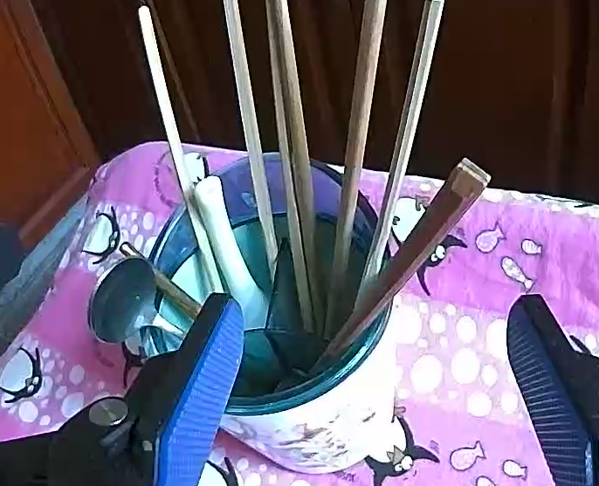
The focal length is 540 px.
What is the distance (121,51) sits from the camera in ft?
3.382

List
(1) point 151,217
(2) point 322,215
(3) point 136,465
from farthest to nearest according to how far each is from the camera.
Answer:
(1) point 151,217 → (2) point 322,215 → (3) point 136,465

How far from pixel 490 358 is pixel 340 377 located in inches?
5.66

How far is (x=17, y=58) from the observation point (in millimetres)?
1062

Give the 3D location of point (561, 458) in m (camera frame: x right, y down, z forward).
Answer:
(0.045, 0.040, 0.083)

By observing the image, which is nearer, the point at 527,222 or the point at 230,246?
the point at 230,246

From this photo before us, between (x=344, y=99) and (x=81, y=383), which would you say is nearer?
(x=81, y=383)

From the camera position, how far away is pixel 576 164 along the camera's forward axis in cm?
77.8

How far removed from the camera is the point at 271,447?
0.247m

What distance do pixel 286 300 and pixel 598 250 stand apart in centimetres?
18.8

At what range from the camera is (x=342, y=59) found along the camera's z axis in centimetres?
83.3

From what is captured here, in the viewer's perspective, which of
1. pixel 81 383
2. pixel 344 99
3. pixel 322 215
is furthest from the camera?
pixel 344 99

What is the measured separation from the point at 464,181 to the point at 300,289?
148mm

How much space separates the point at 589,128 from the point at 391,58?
0.330 m

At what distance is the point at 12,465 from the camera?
7.9 centimetres

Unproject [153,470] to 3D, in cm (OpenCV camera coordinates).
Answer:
(-2.4, 3.7, 7.9)

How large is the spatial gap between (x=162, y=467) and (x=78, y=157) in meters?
1.376

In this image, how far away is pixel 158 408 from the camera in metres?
0.090

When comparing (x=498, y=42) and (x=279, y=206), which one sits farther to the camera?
(x=498, y=42)

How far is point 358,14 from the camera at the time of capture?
29.91 inches

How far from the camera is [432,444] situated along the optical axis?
11.26 inches

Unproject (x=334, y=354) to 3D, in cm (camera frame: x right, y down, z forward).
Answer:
(1.4, 4.7, 22.4)

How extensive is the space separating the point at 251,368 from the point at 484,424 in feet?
0.447
